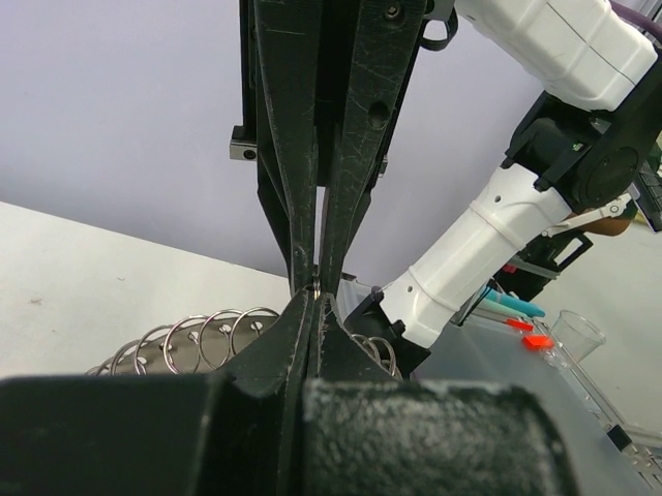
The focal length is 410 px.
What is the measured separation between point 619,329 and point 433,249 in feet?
5.678

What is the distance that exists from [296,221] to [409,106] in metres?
0.524

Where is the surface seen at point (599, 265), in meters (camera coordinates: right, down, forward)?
(1.192, 0.055, 1.774)

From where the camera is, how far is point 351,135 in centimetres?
14.9

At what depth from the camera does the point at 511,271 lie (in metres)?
1.506

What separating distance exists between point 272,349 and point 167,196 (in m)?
0.625

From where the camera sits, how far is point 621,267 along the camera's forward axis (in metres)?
1.720

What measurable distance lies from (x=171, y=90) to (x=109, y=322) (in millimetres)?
333

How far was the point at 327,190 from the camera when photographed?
0.540 ft

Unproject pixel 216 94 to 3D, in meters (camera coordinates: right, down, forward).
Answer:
(-0.162, -0.228, 0.585)

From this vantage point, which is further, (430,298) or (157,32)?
(157,32)

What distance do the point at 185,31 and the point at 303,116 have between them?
0.502m

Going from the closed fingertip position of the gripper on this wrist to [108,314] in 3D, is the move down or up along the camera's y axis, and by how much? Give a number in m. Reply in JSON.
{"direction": "down", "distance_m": 0.057}

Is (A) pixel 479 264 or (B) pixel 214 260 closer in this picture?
(A) pixel 479 264

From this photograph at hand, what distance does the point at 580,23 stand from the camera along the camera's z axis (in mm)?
268

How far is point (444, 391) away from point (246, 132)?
18.7 cm

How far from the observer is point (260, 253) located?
0.723 meters

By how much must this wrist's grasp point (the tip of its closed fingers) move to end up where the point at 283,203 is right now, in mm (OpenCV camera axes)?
(-14, -38, 24)

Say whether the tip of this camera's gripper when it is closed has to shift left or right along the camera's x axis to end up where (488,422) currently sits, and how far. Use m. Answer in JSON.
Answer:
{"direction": "right", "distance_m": 0.017}

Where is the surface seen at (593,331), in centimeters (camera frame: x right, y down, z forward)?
(49.2, 14.6, 74.8)

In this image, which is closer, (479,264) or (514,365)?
(479,264)

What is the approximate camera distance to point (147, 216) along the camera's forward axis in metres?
0.666

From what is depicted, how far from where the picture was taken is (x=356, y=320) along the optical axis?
45.8 centimetres

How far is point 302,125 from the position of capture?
147mm

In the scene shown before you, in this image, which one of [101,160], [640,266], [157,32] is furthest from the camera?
[640,266]

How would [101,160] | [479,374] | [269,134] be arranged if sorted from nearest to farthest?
[269,134] < [101,160] < [479,374]

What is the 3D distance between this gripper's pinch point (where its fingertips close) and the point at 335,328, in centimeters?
4.5
